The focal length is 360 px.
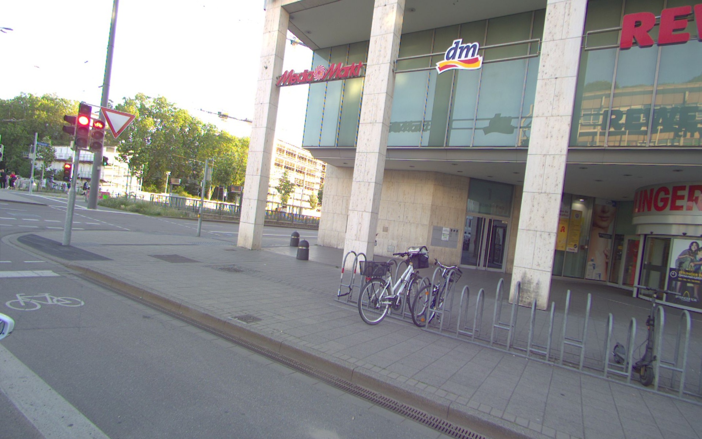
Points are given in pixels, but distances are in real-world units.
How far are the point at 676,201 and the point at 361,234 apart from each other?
10799 mm

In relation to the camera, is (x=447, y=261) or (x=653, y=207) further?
(x=447, y=261)

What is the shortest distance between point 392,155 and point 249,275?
8450 mm

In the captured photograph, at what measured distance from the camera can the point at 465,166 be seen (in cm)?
1454

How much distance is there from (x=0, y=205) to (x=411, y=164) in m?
20.0

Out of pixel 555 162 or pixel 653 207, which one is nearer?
pixel 555 162

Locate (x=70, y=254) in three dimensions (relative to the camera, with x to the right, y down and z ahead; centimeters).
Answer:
(-670, 56, 856)

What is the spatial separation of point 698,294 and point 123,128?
18.4 metres

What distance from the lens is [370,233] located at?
37.5ft

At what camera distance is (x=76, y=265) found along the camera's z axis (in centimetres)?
718

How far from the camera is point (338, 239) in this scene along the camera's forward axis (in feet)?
62.3

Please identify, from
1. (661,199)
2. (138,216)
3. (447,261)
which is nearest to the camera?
(661,199)

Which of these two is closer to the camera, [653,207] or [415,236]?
[653,207]

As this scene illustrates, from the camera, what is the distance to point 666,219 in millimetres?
12537

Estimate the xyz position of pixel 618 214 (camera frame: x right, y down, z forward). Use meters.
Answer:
(13.51, -0.74, 18.30)

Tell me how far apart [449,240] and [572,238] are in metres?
6.41

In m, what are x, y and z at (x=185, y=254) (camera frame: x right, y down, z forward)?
(-4.98, 0.73, 10.77)

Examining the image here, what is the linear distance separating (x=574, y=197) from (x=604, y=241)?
273 centimetres

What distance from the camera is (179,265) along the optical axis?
9049 mm

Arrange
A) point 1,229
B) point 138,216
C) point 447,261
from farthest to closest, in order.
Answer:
point 138,216
point 447,261
point 1,229

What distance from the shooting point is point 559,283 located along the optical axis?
1570cm

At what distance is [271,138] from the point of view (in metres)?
14.2

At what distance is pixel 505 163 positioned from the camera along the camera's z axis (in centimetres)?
1312
